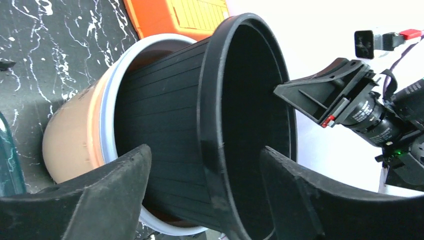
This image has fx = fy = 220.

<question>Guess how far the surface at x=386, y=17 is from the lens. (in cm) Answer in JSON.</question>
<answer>{"value_cm": 58.5}</answer>
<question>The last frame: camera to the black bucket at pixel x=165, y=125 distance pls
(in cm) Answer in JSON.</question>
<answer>{"value_cm": 19.6}</answer>
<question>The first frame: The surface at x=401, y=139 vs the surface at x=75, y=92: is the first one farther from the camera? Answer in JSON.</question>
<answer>{"value": false}</answer>
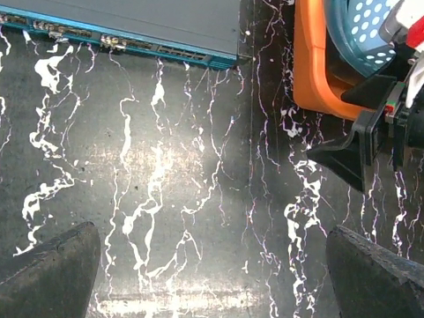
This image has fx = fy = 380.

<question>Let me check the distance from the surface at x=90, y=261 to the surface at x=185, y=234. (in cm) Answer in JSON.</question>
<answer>{"value_cm": 33.2}</answer>
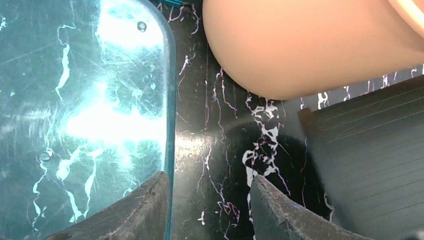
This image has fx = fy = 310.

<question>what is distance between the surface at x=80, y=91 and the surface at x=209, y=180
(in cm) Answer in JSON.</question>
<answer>{"value_cm": 17.6}</answer>
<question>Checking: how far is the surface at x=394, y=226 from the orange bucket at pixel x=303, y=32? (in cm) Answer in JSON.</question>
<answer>{"value_cm": 17.2}</answer>
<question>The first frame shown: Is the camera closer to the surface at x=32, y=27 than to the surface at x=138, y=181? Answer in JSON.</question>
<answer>{"value": false}</answer>
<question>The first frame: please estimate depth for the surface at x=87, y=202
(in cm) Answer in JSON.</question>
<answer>{"value_cm": 7.0}</answer>
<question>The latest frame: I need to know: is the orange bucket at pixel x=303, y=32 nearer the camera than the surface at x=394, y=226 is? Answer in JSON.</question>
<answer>{"value": false}</answer>
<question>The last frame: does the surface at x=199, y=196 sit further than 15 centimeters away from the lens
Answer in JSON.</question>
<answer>{"value": true}</answer>
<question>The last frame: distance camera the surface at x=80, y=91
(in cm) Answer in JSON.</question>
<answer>{"value_cm": 32.6}</answer>
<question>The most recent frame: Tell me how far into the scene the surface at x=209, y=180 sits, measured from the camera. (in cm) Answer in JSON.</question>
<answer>{"value_cm": 37.3}</answer>
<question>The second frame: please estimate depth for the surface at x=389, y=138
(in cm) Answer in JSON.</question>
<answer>{"value_cm": 35.3}</answer>
